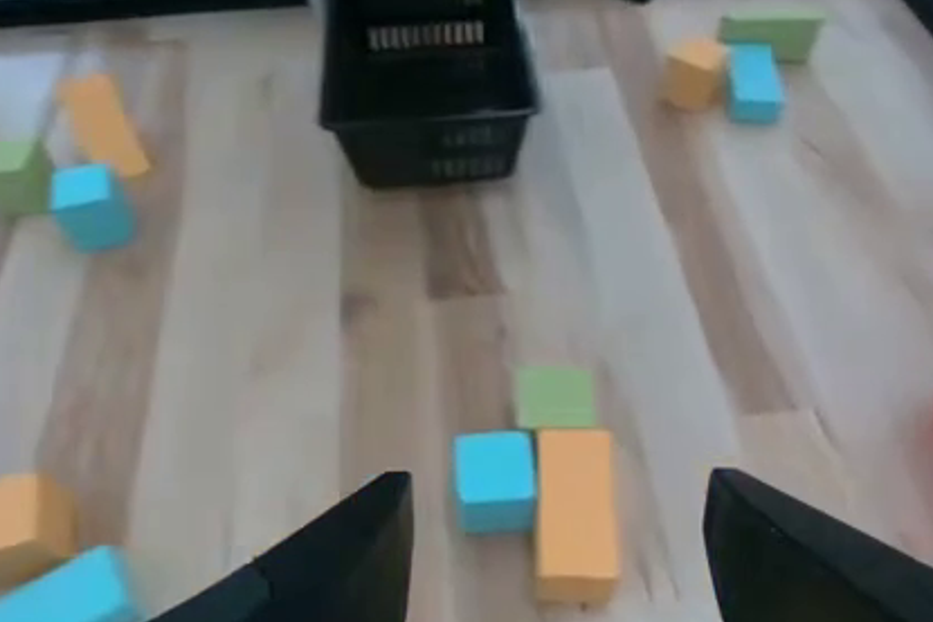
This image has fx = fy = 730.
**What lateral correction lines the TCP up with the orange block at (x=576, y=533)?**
The left/right gap between the gripper fingers and the orange block at (x=576, y=533) measures 19 millimetres to the right.

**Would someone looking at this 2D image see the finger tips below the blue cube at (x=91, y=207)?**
Yes.

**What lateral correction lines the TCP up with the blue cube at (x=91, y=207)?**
The left/right gap between the gripper fingers and the blue cube at (x=91, y=207) measures 217 millimetres to the left.

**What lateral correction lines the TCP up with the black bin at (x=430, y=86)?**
The left/right gap between the gripper fingers and the black bin measures 52 millimetres to the left.

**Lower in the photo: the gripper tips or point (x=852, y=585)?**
Point (x=852, y=585) is lower in the photo.

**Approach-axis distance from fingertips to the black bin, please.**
Along where the gripper points, the separation between its tips and the black bin is 406 millimetres.

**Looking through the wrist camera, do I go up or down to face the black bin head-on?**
In the camera picture, the jaws need to travel toward the black bin by going up.

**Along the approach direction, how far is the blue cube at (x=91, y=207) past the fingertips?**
Along the gripper's pointing direction, the blue cube at (x=91, y=207) lies ahead of the fingertips by 280 millimetres.

